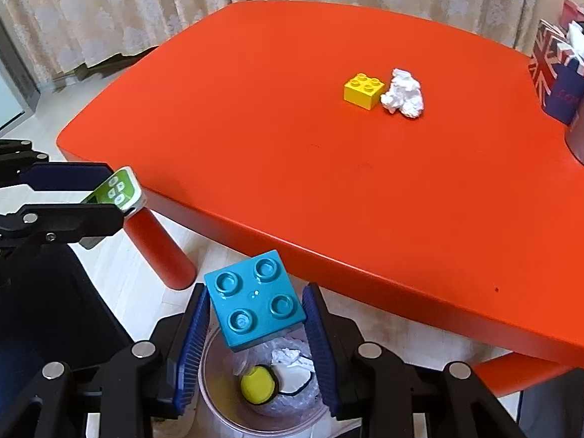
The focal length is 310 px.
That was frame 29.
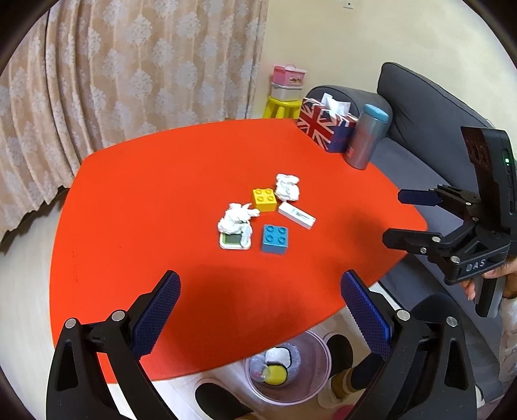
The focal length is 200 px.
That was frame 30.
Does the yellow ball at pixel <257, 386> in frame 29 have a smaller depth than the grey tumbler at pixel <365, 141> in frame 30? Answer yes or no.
no
